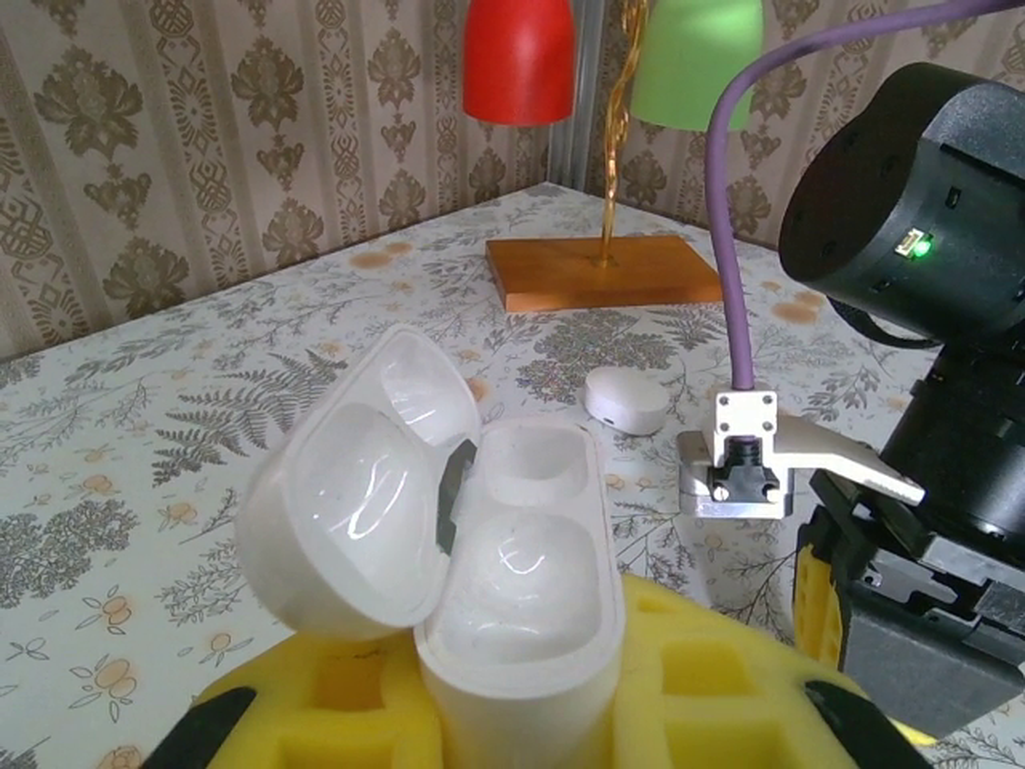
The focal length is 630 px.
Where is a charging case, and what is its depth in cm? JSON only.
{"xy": [396, 516], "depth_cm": 6.6}
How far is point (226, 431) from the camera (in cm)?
40.1
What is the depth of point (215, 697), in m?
0.062
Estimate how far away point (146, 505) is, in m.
0.346
